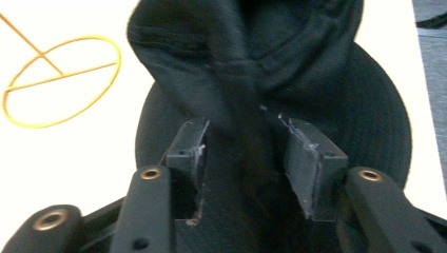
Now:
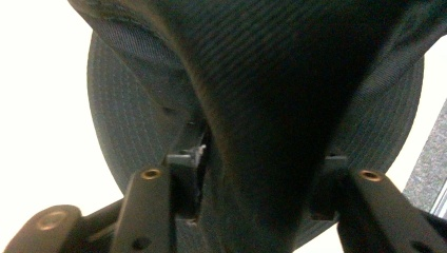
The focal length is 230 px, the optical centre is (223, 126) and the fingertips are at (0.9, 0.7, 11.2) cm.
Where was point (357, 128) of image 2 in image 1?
[357, 128]
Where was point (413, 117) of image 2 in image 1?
[408, 122]
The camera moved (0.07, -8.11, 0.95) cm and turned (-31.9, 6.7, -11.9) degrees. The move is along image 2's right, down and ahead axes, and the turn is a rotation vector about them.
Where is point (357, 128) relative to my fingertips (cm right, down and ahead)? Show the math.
Same point in image 1: (357, 128)
Lens distortion: small
With the camera's turn undone = (357, 128) rotated by (31.9, -6.7, 11.9) degrees = (347, 21)
Disparity in y = 21 - 128 = -107 px
Pixels from centre = 21 - 126 = -105 px
Depth = (focal length · move down - pixels from centre · move ahead) / disparity = (230 · (-8.11) - (-105) · 0.95) / (-107) = (-1865.3 - (-99.75)) / (-107) = -1765.55 / (-107) = 16.5 cm
Right of the camera ≈ 9.8 cm
Down from the camera ≈ 0.1 cm
Offset = (right, down, depth) - fingertips = (9.8, 0.1, 16.5) - (0.9, 0.7, 11.2) = (8.9, -0.6, 5.3) cm
Between the fingers? no
